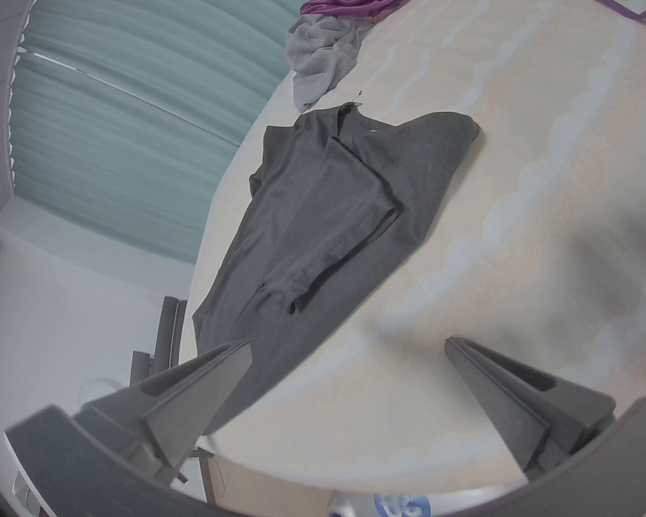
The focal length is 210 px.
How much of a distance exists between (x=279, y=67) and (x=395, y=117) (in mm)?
1496

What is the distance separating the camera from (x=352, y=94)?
0.772ft

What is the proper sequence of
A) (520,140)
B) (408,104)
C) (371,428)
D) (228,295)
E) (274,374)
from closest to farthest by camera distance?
(520,140), (371,428), (408,104), (274,374), (228,295)

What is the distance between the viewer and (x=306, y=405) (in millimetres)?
155

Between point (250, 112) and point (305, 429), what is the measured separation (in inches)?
67.34

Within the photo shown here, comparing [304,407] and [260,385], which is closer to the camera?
[304,407]

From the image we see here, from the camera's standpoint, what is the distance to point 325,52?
0.25m

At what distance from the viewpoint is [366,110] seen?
197 millimetres

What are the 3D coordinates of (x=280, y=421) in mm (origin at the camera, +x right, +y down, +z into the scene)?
(-42, 153, 175)

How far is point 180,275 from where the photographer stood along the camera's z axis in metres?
2.25

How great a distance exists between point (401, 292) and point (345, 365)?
6.3 centimetres

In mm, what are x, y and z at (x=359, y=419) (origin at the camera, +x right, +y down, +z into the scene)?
(21, 101, 116)

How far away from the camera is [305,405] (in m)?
0.16

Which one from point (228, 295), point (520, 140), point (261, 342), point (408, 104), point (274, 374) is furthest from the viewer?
point (228, 295)

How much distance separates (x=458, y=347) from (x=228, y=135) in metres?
1.79

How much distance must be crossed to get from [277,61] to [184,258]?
7.294 ft

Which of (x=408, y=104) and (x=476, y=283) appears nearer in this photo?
(x=476, y=283)

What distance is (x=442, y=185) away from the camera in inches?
4.05

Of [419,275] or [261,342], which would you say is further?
[261,342]

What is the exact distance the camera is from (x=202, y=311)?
0.51m

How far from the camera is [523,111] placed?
7.3cm

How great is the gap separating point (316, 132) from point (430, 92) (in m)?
0.16

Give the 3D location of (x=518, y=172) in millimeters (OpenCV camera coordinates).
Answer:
(99, -42, 76)
